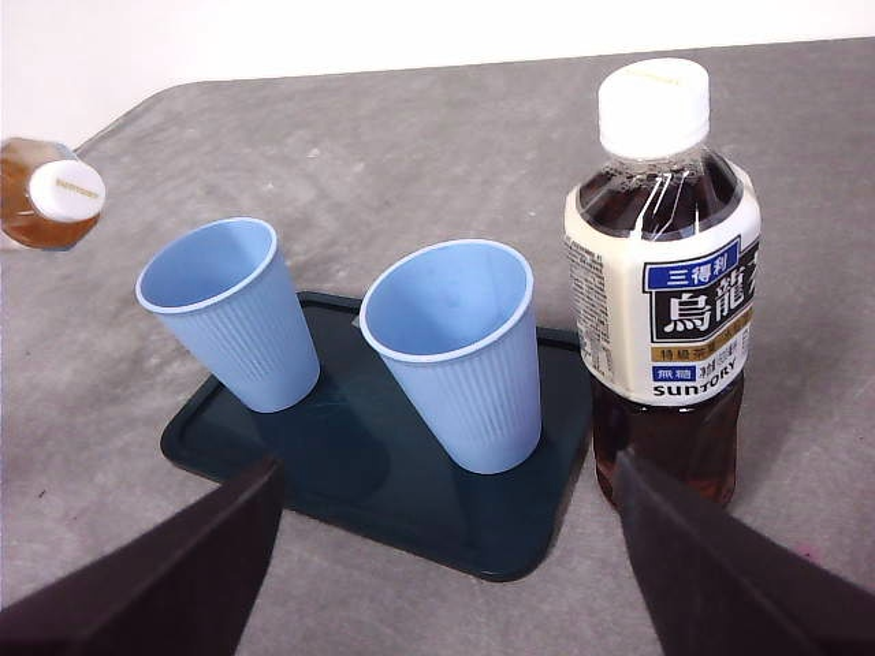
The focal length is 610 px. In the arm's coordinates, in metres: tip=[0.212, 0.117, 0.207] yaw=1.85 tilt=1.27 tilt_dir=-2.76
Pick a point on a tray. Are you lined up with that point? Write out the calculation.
Tray: at (369, 470)
Going straight down, the gripper lands: below the image
Gap right in the image ≈ -0.097 m
Gap up in the image ≈ 0.142 m
Image right, in the arm's axes = (cos(yaw), sin(yaw)) = (cos(1.85), sin(1.85)) = (-0.276, 0.961)
Image up, in the arm's axes = (-sin(yaw), cos(yaw)) = (-0.961, -0.276)
Move = gap right * image right + gap up * image up = -0.097 * (-0.276, 0.961) + 0.142 * (-0.961, -0.276) = (-0.110, -0.132) m
New position = tip + move = (0.212, 0.117) + (-0.110, -0.132) = (0.102, -0.015) m
Distance to move = sqrt((-0.110)^2 + (-0.132)^2) = 0.172 m
Lined up (within 0.02 m)? 0.172 >= 0.02, so no
